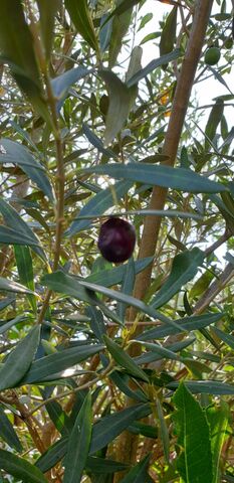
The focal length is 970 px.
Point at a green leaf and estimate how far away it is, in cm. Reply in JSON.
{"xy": [160, 176], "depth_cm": 38.5}
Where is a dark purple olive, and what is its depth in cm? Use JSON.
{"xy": [117, 239], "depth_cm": 47.6}
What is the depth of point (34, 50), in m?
0.35
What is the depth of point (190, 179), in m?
0.39
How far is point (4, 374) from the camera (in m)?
0.43
